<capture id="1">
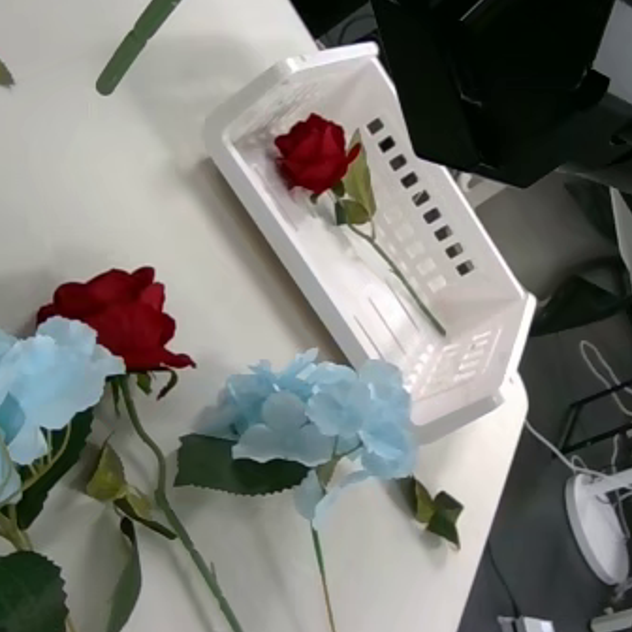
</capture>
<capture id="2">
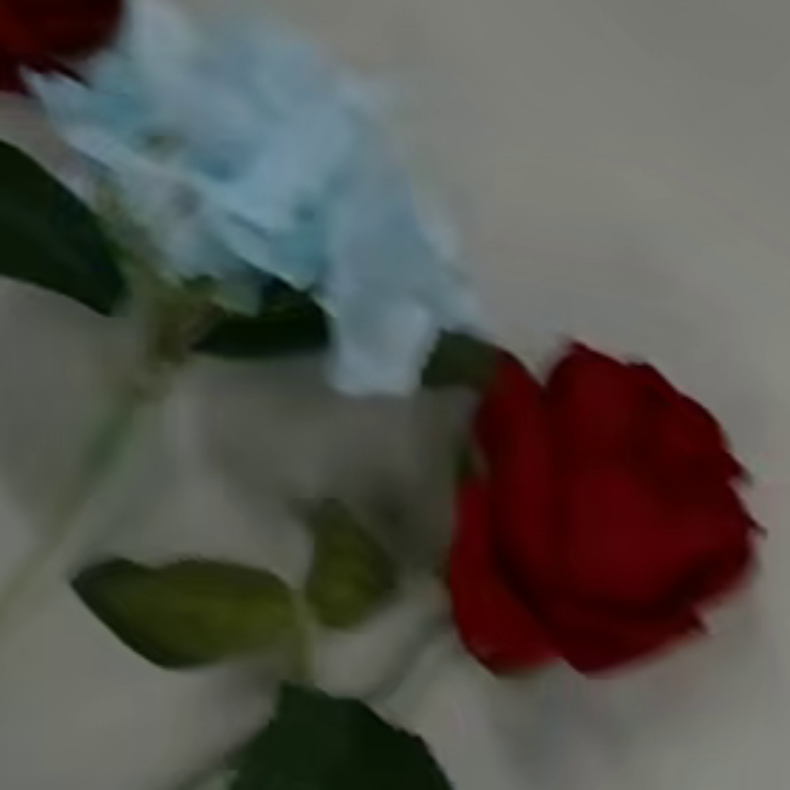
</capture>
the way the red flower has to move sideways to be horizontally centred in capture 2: left.
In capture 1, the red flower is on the left.
